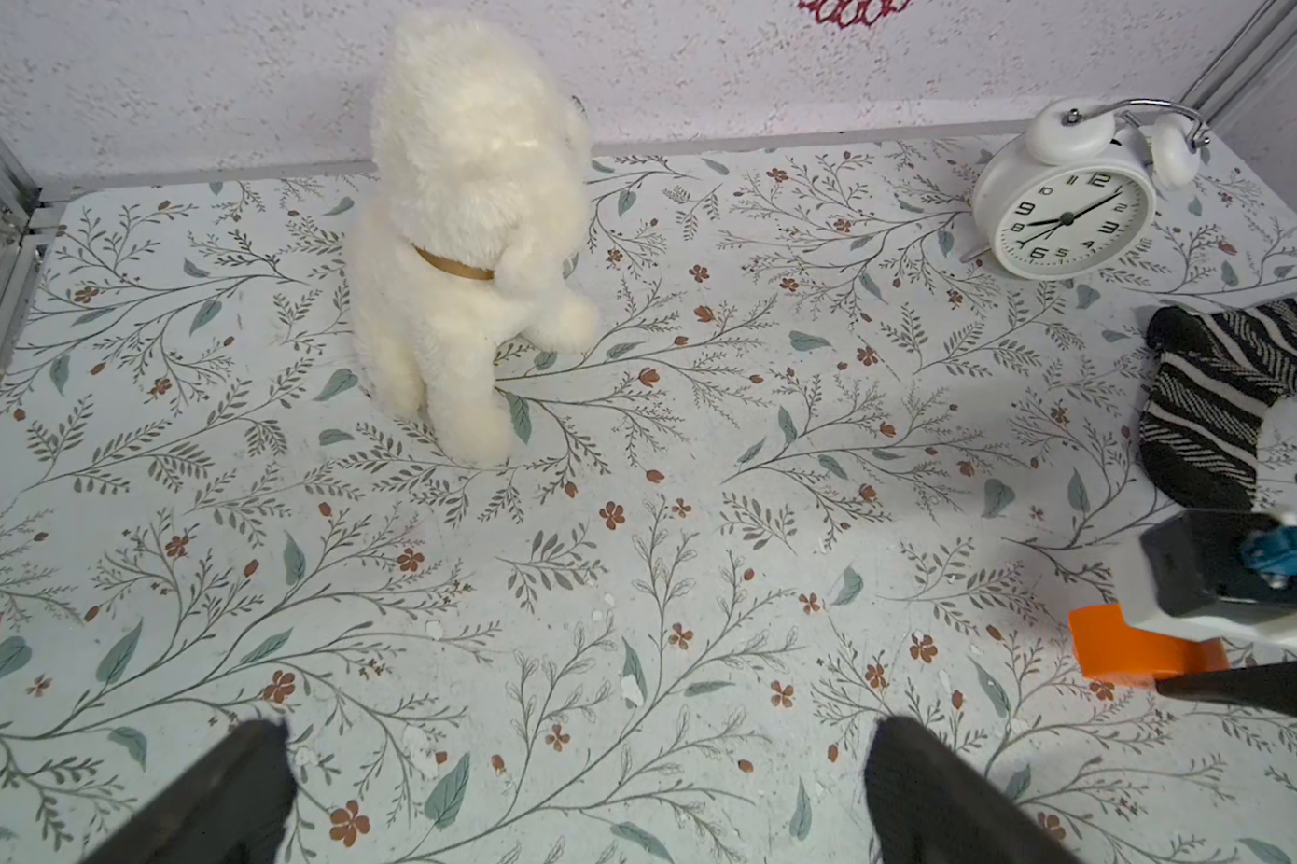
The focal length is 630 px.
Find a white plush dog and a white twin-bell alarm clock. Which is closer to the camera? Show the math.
White plush dog: pixel (472, 222), depth ≈ 28.9 cm
White twin-bell alarm clock: pixel (1063, 190), depth ≈ 45.4 cm
Comparison: 28.9 < 45.4
Closer: white plush dog
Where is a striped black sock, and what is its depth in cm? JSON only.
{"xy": [1237, 358], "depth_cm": 48.9}
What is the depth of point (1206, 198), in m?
0.596
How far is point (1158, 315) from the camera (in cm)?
50.6
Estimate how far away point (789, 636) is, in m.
0.366
